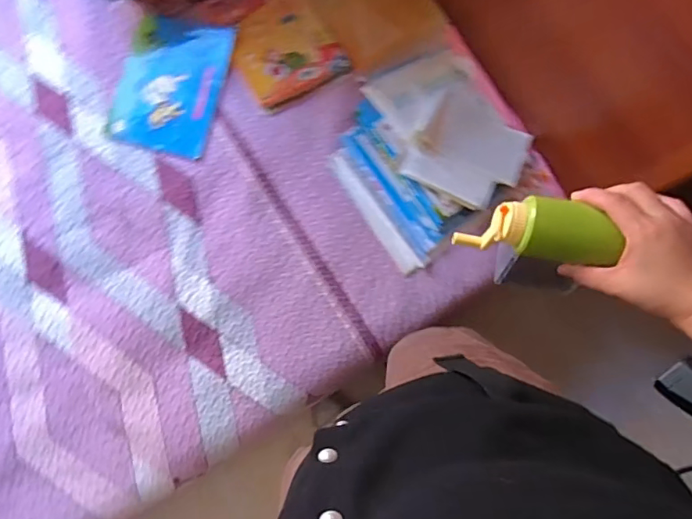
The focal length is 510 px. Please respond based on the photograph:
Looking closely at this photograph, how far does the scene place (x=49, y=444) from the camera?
36.42 inches

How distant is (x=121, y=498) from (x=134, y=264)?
1.527 ft

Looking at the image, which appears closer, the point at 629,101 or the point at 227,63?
the point at 629,101

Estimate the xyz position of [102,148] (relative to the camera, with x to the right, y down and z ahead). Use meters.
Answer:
(-0.503, -0.224, 1.028)

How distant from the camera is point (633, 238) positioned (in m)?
0.454

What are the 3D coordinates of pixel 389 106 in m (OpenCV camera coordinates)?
(0.082, -0.309, 1.098)

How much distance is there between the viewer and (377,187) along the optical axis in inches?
42.05

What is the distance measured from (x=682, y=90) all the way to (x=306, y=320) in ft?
2.284

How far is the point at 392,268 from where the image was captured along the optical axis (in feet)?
3.438

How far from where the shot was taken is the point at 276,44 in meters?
1.123

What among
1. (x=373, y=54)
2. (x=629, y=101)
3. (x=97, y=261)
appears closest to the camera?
(x=629, y=101)

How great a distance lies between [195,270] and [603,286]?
0.747 meters

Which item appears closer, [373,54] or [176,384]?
[176,384]

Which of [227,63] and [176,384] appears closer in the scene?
[176,384]

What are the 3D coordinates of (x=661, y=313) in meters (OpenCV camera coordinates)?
(0.260, 0.048, 0.448)

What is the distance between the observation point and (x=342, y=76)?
1.118 metres

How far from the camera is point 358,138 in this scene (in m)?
1.085

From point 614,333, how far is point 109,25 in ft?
3.979

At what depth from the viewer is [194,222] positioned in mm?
1026

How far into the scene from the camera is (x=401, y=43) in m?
1.151

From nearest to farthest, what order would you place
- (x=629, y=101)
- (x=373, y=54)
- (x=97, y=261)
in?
(x=629, y=101) → (x=97, y=261) → (x=373, y=54)

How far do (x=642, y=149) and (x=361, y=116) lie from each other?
504 mm

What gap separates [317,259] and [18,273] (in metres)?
0.603
